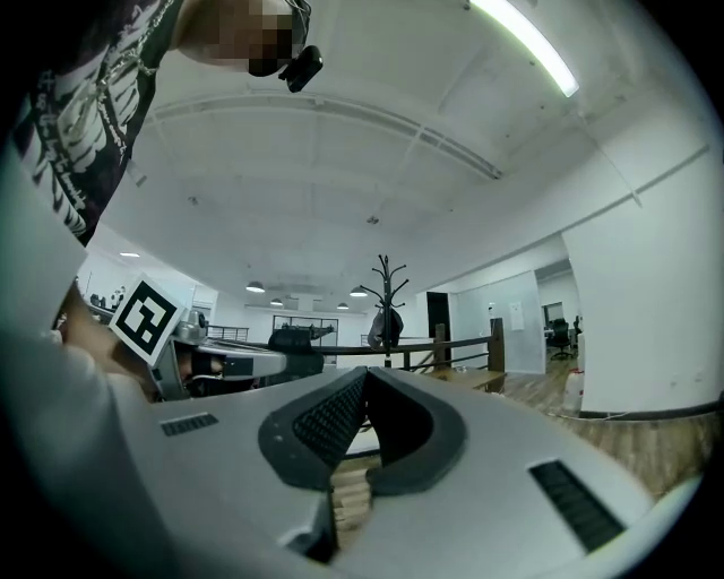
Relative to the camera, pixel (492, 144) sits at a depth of 5.2 feet.
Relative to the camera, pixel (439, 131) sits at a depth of 5.1 feet.
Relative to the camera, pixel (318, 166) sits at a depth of 8.0 feet.
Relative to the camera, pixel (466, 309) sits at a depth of 15.7 feet.
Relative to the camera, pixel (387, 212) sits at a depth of 11.5 feet.
